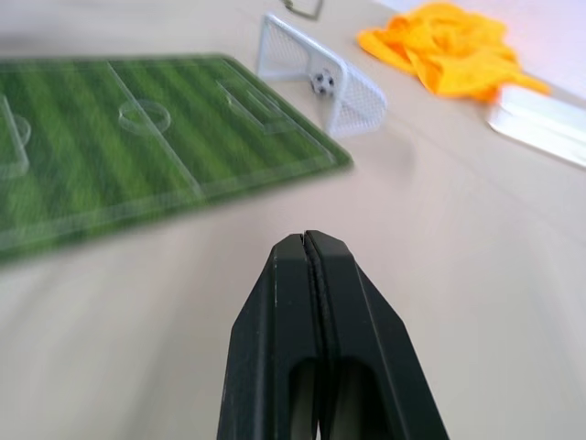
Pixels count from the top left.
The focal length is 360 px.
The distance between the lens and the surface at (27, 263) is 15.8 cm.
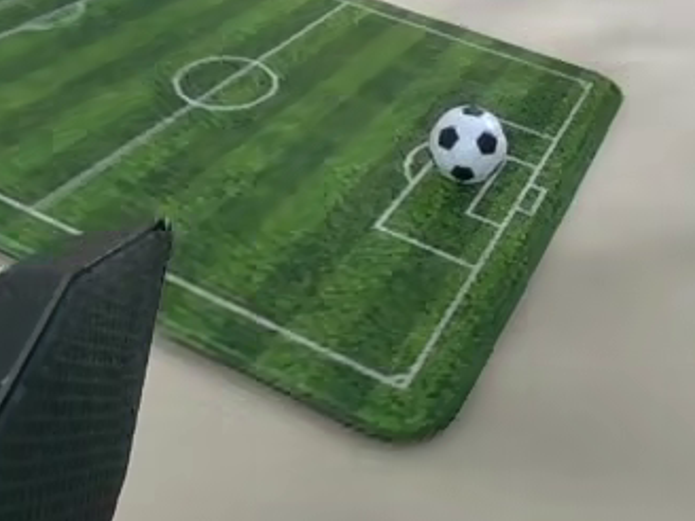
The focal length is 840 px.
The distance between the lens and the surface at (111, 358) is 8.5 cm.
